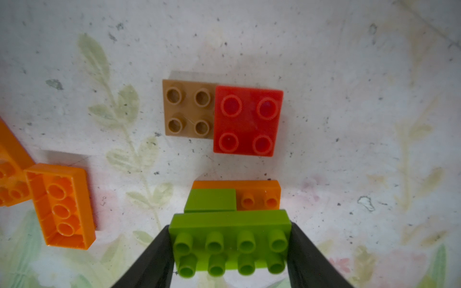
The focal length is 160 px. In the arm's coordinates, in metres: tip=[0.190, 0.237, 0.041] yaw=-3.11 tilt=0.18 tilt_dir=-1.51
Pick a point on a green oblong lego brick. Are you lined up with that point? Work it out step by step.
Green oblong lego brick: pixel (229, 239)
Spot straight below the gripper: (229, 232)
Error right in the picture: about 0.000 m
Error up in the picture: about 0.005 m (measured parallel to the ground, though from here the point appears below the landing spot)
Picture right, in the arm's axes = (cos(yaw), sin(yaw)) = (cos(-3.11), sin(-3.11)) = (-1.000, -0.032)
Picture up, in the arm's axes = (-sin(yaw), cos(yaw)) = (0.032, -1.000)
Move = error right * picture right + error up * picture up = 0.000 * (-1.000, -0.032) + 0.005 * (0.032, -1.000) = (0.000, -0.005) m
New position = tip + move = (0.190, 0.237) + (0.000, -0.005) = (0.190, 0.232) m
Length of the move = sqrt(0.000^2 + (-0.005)^2) = 0.005 m
Lined up (within 0.02 m)? 0.005 < 0.02, so yes
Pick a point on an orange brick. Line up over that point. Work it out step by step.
Orange brick: pixel (259, 192)
Spot straight below the gripper: (229, 232)
Error right in the picture: about 0.020 m
Error up in the picture: about 0.011 m
Picture right, in the arm's axes = (cos(yaw), sin(yaw)) = (cos(-3.11), sin(-3.11)) = (-1.000, -0.032)
Picture up, in the arm's axes = (-sin(yaw), cos(yaw)) = (0.032, -1.000)
Move = error right * picture right + error up * picture up = 0.020 * (-1.000, -0.032) + 0.011 * (0.032, -1.000) = (-0.020, -0.012) m
New position = tip + move = (0.190, 0.237) + (-0.020, -0.012) = (0.170, 0.225) m
Length of the move = sqrt((-0.020)^2 + (-0.012)^2) = 0.023 m
Lined up already (within 0.02 m)? 0.023 >= 0.02, so no
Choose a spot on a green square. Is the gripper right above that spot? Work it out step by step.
Green square: pixel (210, 199)
Spot straight below the gripper: (229, 232)
Error right in the picture: about -0.013 m
Error up in the picture: about 0.013 m
Picture right, in the arm's axes = (cos(yaw), sin(yaw)) = (cos(-3.11), sin(-3.11)) = (-1.000, -0.032)
Picture up, in the arm's axes = (-sin(yaw), cos(yaw)) = (0.032, -1.000)
Move = error right * picture right + error up * picture up = -0.013 * (-1.000, -0.032) + 0.013 * (0.032, -1.000) = (0.013, -0.013) m
New position = tip + move = (0.190, 0.237) + (0.013, -0.013) = (0.203, 0.224) m
Length of the move = sqrt(0.013^2 + (-0.013)^2) = 0.018 m
Lined up (within 0.02 m)? 0.018 < 0.02, so yes
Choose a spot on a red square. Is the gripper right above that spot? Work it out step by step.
Red square: pixel (248, 121)
Spot straight below the gripper: (229, 232)
Error right in the picture: about 0.008 m
Error up in the picture: about 0.062 m
Picture right, in the arm's axes = (cos(yaw), sin(yaw)) = (cos(-3.11), sin(-3.11)) = (-1.000, -0.032)
Picture up, in the arm's axes = (-sin(yaw), cos(yaw)) = (0.032, -1.000)
Move = error right * picture right + error up * picture up = 0.008 * (-1.000, -0.032) + 0.062 * (0.032, -1.000) = (-0.006, -0.062) m
New position = tip + move = (0.190, 0.237) + (-0.006, -0.062) = (0.184, 0.175) m
Length of the move = sqrt((-0.006)^2 + (-0.062)^2) = 0.062 m
Lined up (within 0.02 m)? 0.062 >= 0.02, so no
